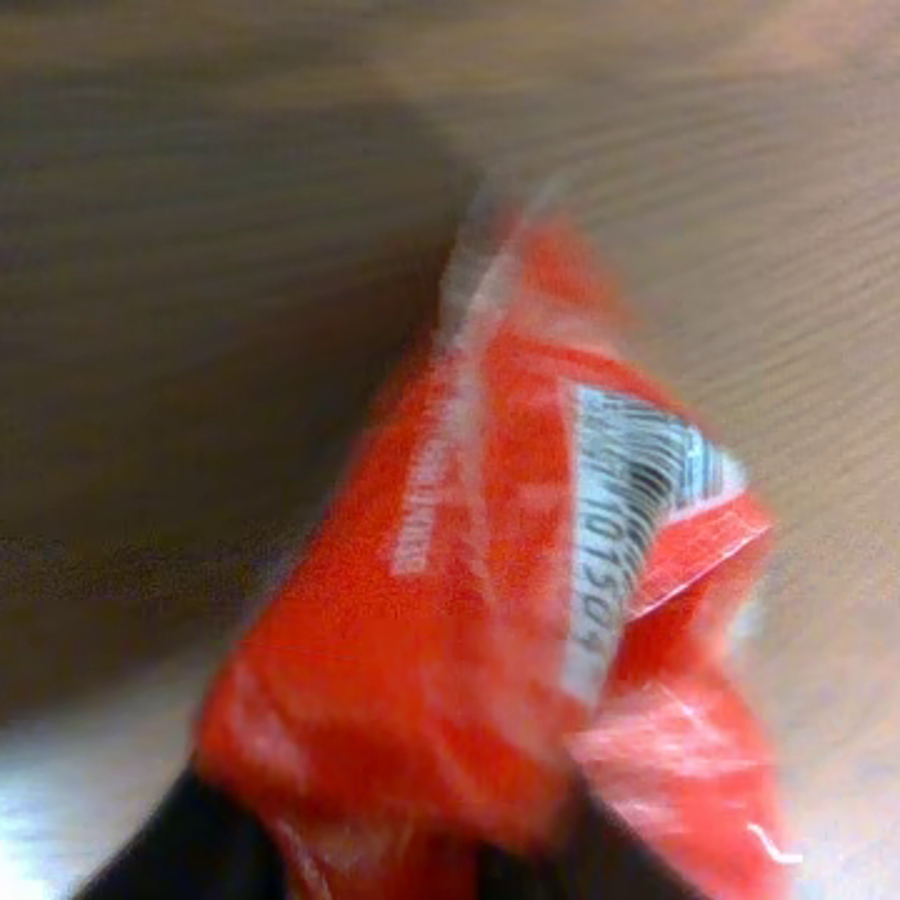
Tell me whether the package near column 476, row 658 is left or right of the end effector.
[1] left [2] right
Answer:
[2] right
